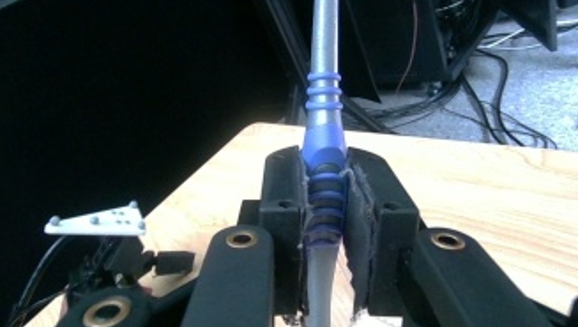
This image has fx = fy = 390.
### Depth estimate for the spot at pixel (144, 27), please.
1.105 meters

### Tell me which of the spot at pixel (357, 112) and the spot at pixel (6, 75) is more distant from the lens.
the spot at pixel (357, 112)

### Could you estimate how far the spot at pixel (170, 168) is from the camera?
1.223 meters

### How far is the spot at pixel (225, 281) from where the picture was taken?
0.061 meters

